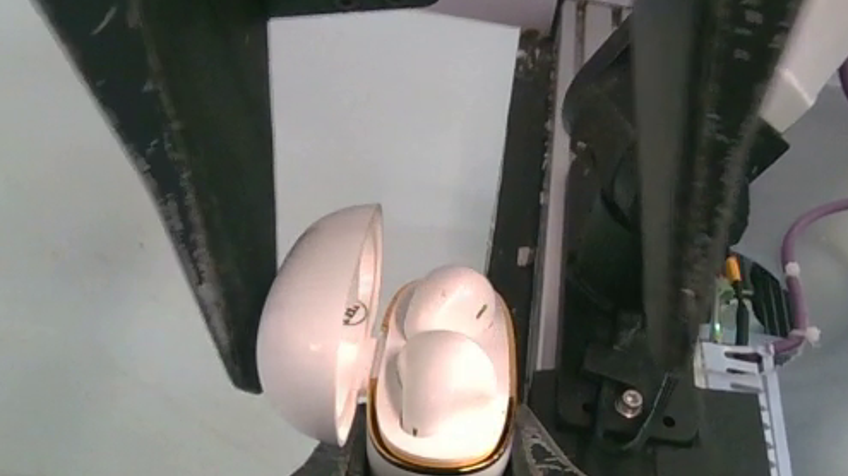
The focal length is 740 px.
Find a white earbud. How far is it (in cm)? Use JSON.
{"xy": [444, 363], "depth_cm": 11.0}
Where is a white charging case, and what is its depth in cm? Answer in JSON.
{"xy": [328, 350], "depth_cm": 10.2}
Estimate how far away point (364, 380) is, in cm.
11.5
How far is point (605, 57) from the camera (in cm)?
32.3
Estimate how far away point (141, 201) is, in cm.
42.3
